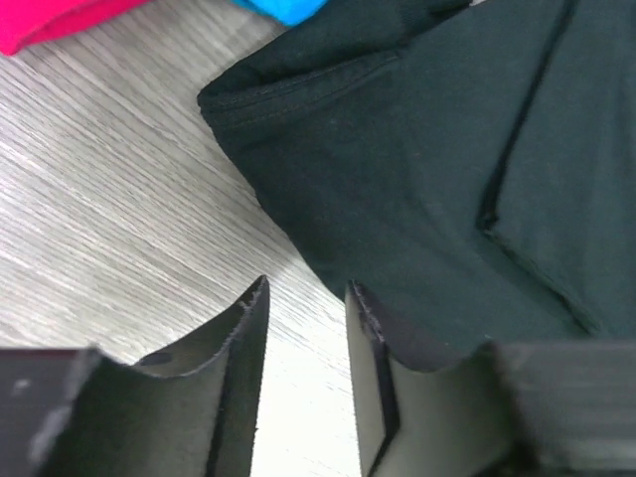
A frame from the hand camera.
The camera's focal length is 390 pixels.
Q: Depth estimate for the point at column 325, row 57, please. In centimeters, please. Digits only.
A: 15.6
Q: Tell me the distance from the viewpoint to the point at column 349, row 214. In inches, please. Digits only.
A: 6.9
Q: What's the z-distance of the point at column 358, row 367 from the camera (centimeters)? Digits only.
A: 11.2
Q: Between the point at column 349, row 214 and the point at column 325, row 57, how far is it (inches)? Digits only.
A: 2.6
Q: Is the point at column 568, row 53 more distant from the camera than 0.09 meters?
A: Yes.
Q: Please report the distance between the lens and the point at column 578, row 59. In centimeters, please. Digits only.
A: 22.0
